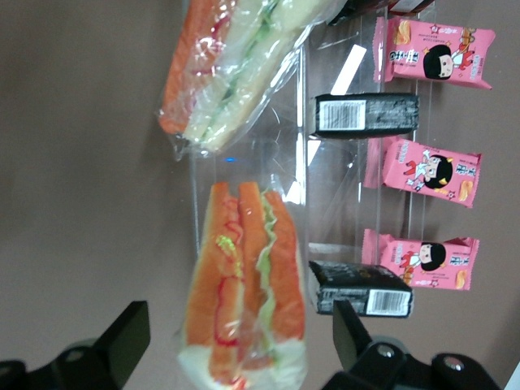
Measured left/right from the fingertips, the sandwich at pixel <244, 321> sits 0.003 metres to the right.
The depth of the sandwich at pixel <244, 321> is 0.117 metres.
